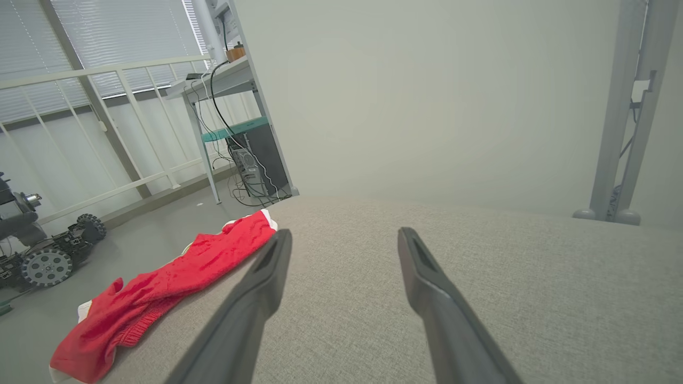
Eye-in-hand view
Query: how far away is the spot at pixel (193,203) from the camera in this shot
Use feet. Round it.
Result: 7 feet.
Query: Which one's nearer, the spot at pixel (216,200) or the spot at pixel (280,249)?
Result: The spot at pixel (280,249).
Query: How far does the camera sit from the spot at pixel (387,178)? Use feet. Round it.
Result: 3 feet.
